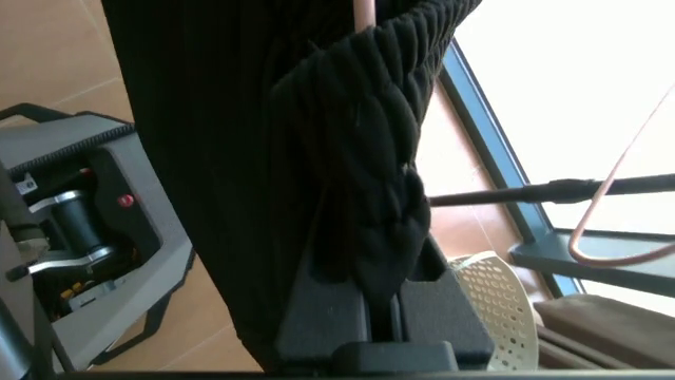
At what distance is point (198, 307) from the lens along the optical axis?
1039mm

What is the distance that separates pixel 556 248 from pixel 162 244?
1.287 m

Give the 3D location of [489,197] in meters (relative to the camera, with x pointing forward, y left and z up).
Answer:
(0.543, -0.247, -0.012)

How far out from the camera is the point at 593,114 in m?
1.095

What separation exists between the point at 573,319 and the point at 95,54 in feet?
5.621

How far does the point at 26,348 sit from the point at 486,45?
1.440 meters

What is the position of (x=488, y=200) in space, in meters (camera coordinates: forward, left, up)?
(0.546, -0.246, -0.015)

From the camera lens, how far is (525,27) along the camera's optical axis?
112.4cm

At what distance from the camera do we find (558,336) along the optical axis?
114.3 cm

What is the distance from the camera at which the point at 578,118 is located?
1.141 m

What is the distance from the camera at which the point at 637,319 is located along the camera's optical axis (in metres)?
1.005

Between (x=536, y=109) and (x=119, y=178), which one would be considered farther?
(x=536, y=109)

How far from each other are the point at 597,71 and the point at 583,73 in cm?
4.1

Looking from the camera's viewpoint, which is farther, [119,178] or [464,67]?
[464,67]

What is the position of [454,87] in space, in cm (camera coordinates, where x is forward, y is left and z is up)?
(122.2, -42.6, 37.2)

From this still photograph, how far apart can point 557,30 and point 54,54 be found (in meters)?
1.507

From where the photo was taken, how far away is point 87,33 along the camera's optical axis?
0.988 m

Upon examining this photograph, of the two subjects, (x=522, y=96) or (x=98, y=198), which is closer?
(x=98, y=198)

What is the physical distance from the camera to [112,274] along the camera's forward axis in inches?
32.53

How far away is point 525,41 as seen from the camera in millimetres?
1146

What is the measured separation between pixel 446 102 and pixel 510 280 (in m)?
0.640
